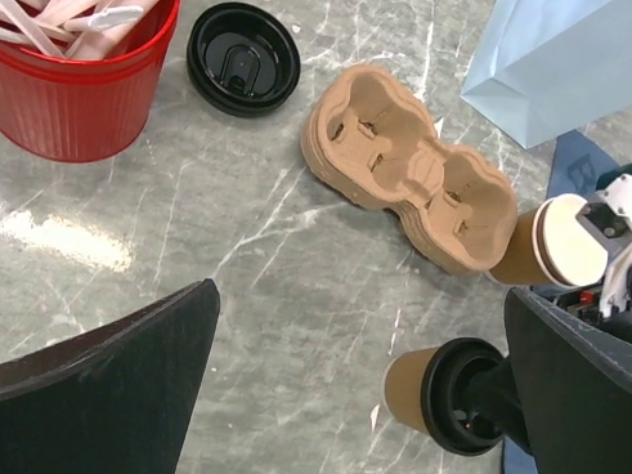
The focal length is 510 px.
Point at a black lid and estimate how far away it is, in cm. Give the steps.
Location: (242, 53)
Edges: (200, 17), (282, 100)
Size in the image = sqrt((282 - 200)^2 + (100 - 17)^2) = 117 px
True size ≈ 8.8 cm
Distance = focal length * true size / size in the image = 510 * 8.8 / 117 = 38.4 cm
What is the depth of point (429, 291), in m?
0.501
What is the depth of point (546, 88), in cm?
51.8
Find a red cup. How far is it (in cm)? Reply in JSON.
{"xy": [67, 111], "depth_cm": 27.9}
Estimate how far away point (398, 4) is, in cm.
54.7
